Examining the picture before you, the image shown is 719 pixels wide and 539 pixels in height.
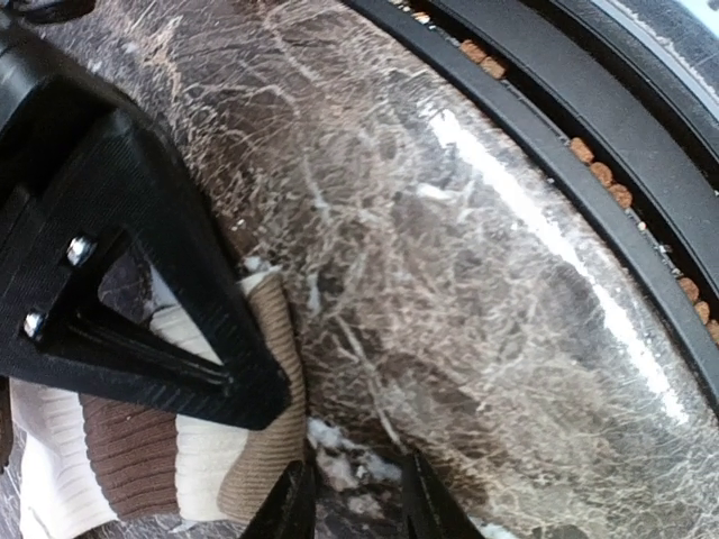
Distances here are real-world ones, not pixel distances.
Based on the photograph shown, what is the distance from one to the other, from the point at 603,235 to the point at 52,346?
0.136m

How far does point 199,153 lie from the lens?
0.124 meters

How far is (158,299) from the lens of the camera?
124 mm

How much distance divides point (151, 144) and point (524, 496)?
123mm

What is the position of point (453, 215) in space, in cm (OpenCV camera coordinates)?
(2.7, -1.5, 9.8)

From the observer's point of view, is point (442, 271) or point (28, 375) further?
point (442, 271)

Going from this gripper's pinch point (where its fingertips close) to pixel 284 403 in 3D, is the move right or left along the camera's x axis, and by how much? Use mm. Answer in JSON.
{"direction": "left", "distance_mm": 19}

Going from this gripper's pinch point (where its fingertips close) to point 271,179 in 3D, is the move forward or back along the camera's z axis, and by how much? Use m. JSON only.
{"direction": "forward", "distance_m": 0.022}

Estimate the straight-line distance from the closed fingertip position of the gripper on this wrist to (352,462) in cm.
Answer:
0.8

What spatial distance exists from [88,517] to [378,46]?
22.9cm

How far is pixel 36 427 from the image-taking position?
0.480ft

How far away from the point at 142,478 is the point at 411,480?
0.104 m

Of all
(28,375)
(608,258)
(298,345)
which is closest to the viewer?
(28,375)

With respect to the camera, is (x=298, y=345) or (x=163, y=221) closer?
(x=163, y=221)

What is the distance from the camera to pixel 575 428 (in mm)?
84

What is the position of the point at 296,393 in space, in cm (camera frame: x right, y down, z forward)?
(-1.4, 3.3, 9.9)

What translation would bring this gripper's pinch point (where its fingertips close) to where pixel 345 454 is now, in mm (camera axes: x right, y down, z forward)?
(-4, -2, 9)

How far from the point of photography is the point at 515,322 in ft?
0.299

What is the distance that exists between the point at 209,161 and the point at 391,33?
0.074 meters

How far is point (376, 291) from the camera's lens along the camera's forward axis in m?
0.102

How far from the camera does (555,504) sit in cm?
8.3

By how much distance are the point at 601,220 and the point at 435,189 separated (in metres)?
0.046

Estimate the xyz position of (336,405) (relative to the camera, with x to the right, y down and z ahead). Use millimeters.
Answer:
(-4, 38, 103)

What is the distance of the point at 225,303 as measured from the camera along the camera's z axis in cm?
8.1

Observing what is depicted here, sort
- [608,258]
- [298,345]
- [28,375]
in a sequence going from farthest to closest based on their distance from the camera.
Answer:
[298,345] → [608,258] → [28,375]

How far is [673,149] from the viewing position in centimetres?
7.9

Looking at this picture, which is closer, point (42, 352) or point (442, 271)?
point (42, 352)
